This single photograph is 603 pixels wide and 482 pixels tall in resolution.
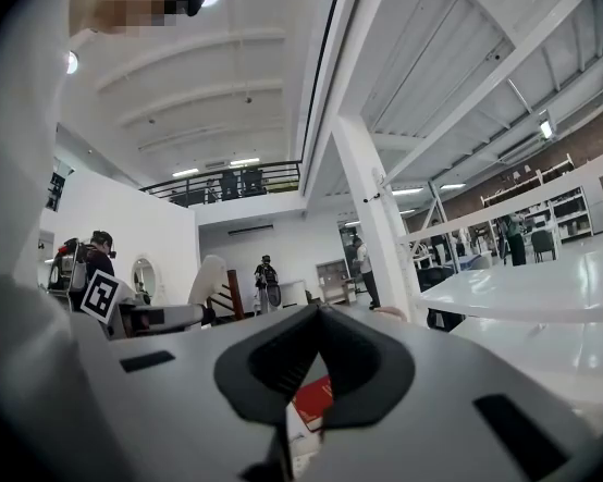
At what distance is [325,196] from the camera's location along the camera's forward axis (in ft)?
12.383

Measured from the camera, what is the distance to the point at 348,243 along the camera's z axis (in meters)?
4.800

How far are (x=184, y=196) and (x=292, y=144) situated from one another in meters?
3.543

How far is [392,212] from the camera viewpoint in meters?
1.075

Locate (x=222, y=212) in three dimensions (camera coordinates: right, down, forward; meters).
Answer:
(-1.770, -0.605, 3.507)

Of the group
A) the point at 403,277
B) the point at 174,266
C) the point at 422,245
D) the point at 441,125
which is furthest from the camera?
the point at 422,245

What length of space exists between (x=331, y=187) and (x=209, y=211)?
2.787m

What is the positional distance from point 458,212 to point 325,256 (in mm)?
4383

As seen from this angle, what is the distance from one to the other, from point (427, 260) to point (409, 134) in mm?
4106

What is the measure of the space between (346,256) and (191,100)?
21.974 ft

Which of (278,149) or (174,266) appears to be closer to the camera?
(174,266)

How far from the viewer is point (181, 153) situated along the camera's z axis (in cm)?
548.7

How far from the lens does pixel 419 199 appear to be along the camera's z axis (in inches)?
162.52

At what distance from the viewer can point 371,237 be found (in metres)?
1.155

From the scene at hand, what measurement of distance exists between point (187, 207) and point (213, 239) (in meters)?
1.084

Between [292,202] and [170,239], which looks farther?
[292,202]

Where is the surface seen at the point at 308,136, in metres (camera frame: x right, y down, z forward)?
(0.073, -1.397, 1.958)

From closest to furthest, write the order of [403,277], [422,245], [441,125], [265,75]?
[441,125] < [403,277] < [265,75] < [422,245]

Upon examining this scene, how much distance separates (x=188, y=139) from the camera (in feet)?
16.244

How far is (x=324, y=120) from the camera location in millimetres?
1525

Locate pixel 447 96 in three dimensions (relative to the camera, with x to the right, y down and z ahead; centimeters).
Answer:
(175.4, -174.2, 109.7)

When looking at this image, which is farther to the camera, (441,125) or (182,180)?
(182,180)

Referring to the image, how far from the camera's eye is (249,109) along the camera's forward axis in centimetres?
437.7
